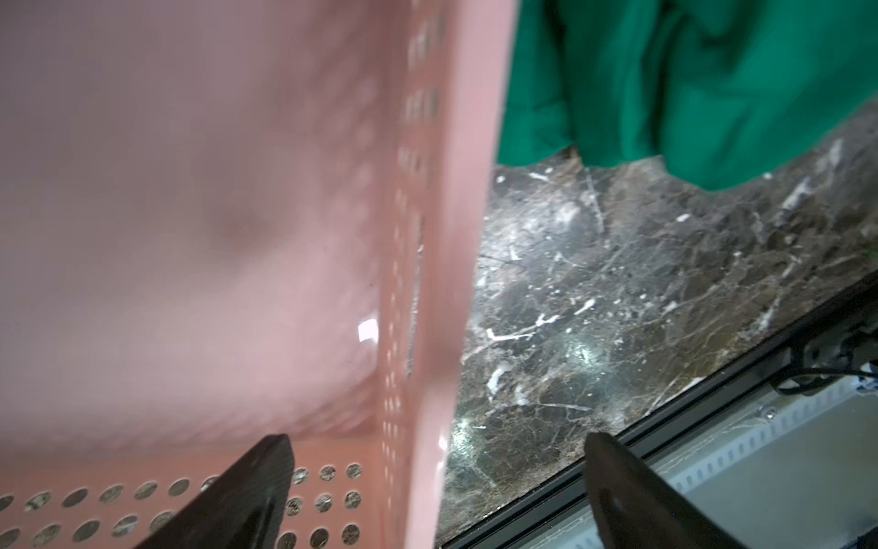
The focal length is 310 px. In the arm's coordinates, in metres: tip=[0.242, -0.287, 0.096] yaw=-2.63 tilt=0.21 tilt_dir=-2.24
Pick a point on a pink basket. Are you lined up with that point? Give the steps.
Pink basket: pixel (245, 166)
Spot straight below the gripper: (435, 447)
Error right in the picture ≈ -0.065 m
Error up in the picture ≈ 0.073 m
Picture right, in the arm's axes = (cos(yaw), sin(yaw)) = (cos(-2.63), sin(-2.63)) = (-0.872, -0.490)
Picture up, in the arm's axes = (-sin(yaw), cos(yaw)) = (0.490, -0.872)
Move = error right × picture right + error up × picture up = -0.065 × (-0.872, -0.490) + 0.073 × (0.490, -0.872) = (0.092, -0.032) m
New position = tip + move = (0.242, -0.287) + (0.092, -0.032) = (0.334, -0.319) m
Distance to move = √(0.092² + (-0.032)²) = 0.097 m
Lined up (within 0.02 m)? 0.097 ≥ 0.02, so no
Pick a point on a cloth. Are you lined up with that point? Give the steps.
Cloth: pixel (718, 84)
Spot straight below the gripper: (435, 447)
Error right in the picture ≈ 0.085 m
Error up in the picture ≈ 0.097 m
Picture right, in the arm's axes = (cos(yaw), sin(yaw)) = (cos(-2.63), sin(-2.63)) = (-0.872, -0.490)
Picture up, in the arm's axes = (-sin(yaw), cos(yaw)) = (0.490, -0.872)
Move = error right × picture right + error up × picture up = 0.085 × (-0.872, -0.490) + 0.097 × (0.490, -0.872) = (-0.027, -0.126) m
New position = tip + move = (0.242, -0.287) + (-0.027, -0.126) = (0.215, -0.413) m
Distance to move = √((-0.027)² + (-0.126)²) = 0.129 m
Lined up (within 0.02 m)? 0.129 ≥ 0.02, so no
